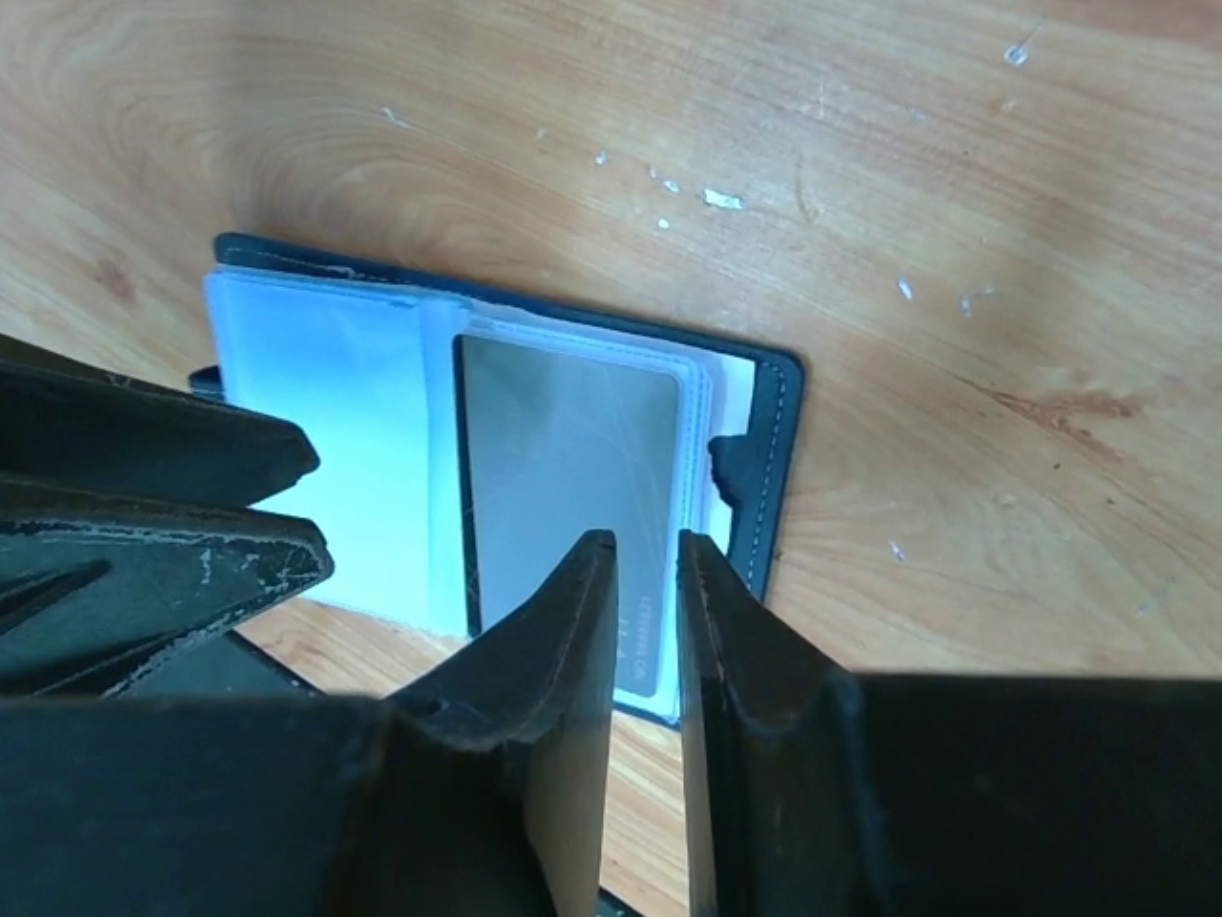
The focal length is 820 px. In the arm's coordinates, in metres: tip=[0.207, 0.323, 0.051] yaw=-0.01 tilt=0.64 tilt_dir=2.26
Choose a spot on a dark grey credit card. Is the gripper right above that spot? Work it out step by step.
Dark grey credit card: at (571, 419)
Where the gripper would land: (689, 479)
Offset right in the picture ~ -0.027 m
Offset up in the picture ~ 0.011 m
Picture right, in the arm's axes = (cos(yaw), sin(yaw)) = (cos(-0.01), sin(-0.01)) = (1.000, -0.010)
Picture up, in the arm's axes = (-sin(yaw), cos(yaw)) = (0.010, 1.000)
Move = offset right * picture right + offset up * picture up = -0.027 * (1.000, -0.010) + 0.011 * (0.010, 1.000) = (-0.027, 0.011) m
Target = tip + move = (0.207, 0.323) + (-0.027, 0.011) = (0.180, 0.334) m
Distance to move = sqrt((-0.027)**2 + 0.011**2) = 0.029 m
Lined up (within 0.02 m)? 0.029 >= 0.02, so no
